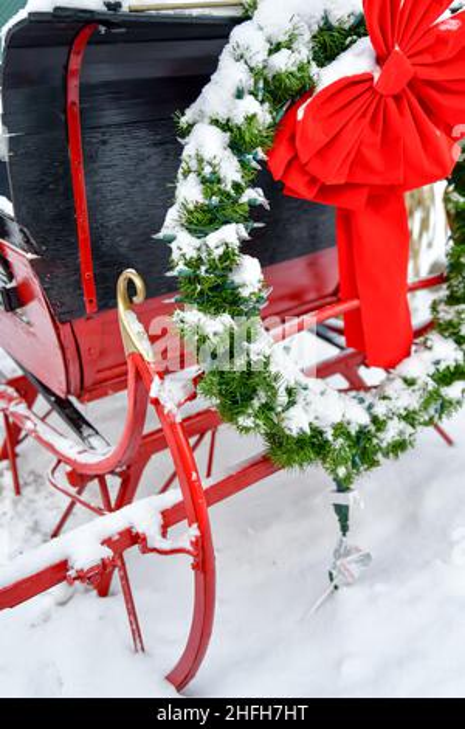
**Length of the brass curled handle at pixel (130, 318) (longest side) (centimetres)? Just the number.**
16.3

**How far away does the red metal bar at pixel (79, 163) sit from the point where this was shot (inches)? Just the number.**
73.7

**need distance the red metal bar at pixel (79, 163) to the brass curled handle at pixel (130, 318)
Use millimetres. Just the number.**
302

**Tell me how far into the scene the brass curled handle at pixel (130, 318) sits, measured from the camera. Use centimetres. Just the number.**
182.4

